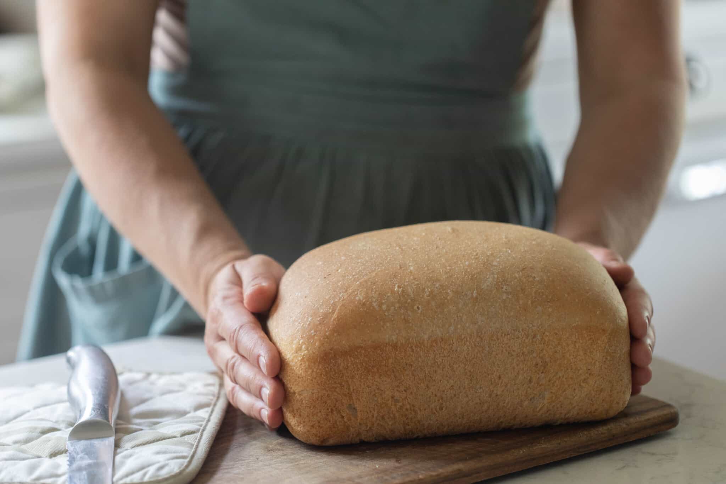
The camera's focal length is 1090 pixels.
Operator: Give me the depth of the loaf of bread.
Robot: ~64.0 cm.
Operator: distance from camera to the knife handle?
Robot: ~66.3 cm.
Operator: Distance of the knife handle at <92, 391> relative to the loaf of bread at <446, 334>?
Robot: ~21.8 cm.
Operator: Let me know the depth of point <564, 403>.
Robot: ~65.6 cm.
Operator: I need to know if point <559, 352> is closer than 40 cm to the camera. (yes/no)
Robot: No.
